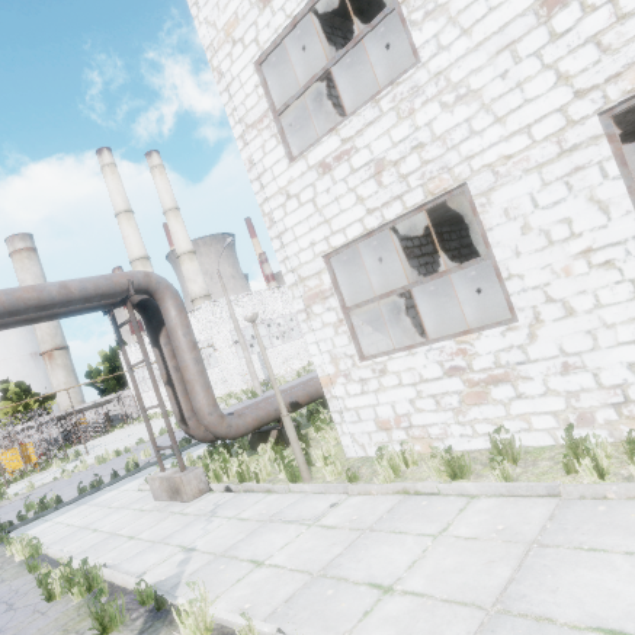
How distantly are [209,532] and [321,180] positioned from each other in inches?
253

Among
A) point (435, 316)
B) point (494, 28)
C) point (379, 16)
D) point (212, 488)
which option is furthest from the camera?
point (435, 316)

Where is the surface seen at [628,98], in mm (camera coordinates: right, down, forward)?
(3434, -2452, 5776)

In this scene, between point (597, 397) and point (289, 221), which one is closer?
point (597, 397)

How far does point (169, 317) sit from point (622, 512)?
29.6ft

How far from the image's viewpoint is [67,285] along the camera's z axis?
9.12 metres

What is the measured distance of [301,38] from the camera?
12.0 m

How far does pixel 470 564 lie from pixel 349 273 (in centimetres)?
704

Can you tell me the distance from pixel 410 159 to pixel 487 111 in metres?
1.21

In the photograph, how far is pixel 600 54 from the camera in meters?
5.82

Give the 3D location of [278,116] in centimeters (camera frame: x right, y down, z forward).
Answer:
(-80, -383, 898)

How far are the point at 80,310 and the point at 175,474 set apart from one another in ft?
14.4

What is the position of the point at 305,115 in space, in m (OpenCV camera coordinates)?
(-0.34, -4.79, 11.23)

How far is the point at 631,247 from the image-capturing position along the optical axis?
19.7ft

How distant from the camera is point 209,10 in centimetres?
947

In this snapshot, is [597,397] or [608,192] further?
[597,397]

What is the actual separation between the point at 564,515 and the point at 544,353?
2.40m

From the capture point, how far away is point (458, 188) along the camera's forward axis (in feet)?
23.4

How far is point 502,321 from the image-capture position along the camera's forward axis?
711cm

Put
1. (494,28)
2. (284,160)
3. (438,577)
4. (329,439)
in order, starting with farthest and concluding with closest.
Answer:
(329,439), (284,160), (494,28), (438,577)

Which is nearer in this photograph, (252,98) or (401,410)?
(401,410)

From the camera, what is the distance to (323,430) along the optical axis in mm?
11257

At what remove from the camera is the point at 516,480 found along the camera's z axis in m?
6.16
